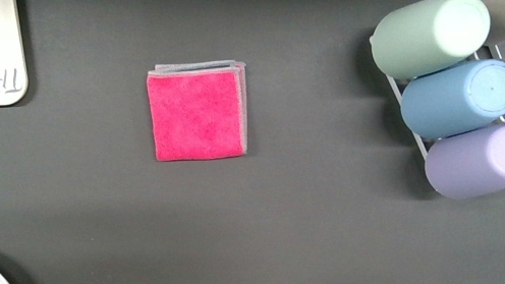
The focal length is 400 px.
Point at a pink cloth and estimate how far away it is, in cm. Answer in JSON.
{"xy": [199, 109], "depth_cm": 50.9}
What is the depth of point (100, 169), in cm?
54.8
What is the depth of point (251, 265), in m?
0.565
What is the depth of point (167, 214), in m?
0.556
